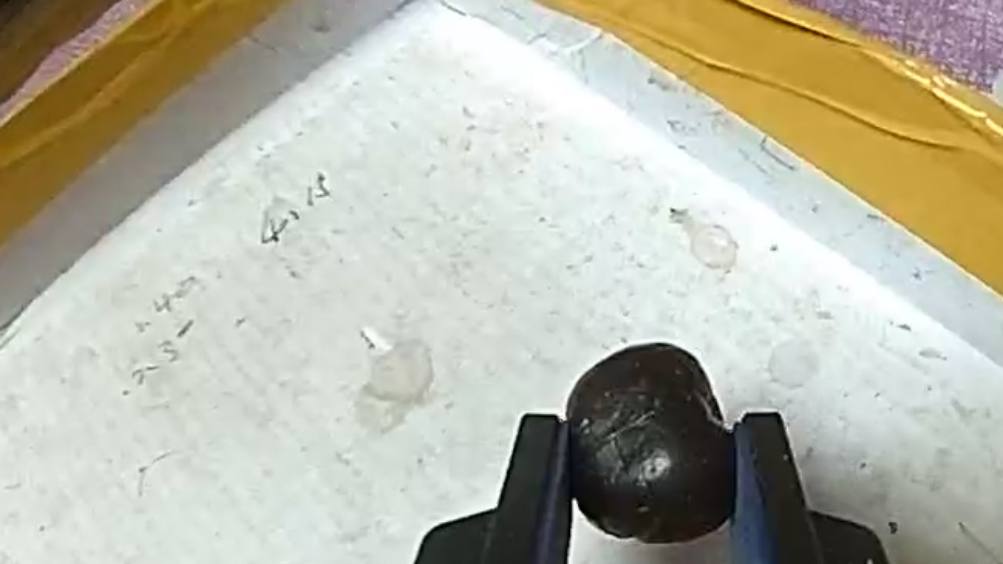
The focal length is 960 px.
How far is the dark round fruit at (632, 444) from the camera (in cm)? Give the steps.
Physical size ≈ 1.9 cm
Edges: (571, 448), (733, 440)
Size in pixels = √((733 - 571)² + (448 - 440)²) = 162 px
Distance from the camera = focal length · physical size / size in pixels = 960 · 1.9 / 162 = 11.3 cm
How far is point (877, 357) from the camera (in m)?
0.154
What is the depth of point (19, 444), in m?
0.155
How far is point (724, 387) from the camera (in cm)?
15.4
